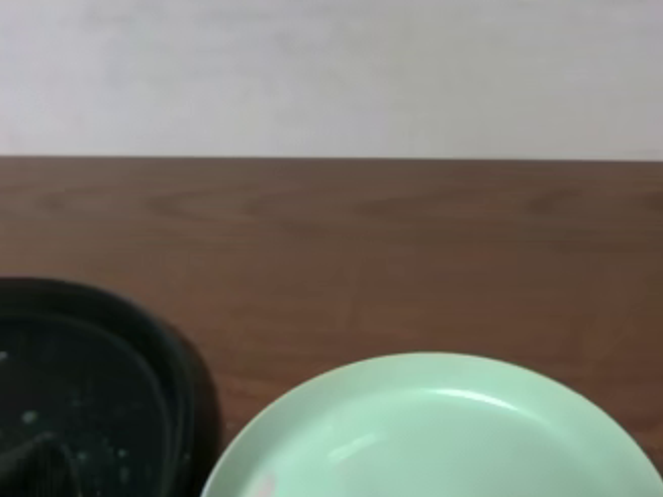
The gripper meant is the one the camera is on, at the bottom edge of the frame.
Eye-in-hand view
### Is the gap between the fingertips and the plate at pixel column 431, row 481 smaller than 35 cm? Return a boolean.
True

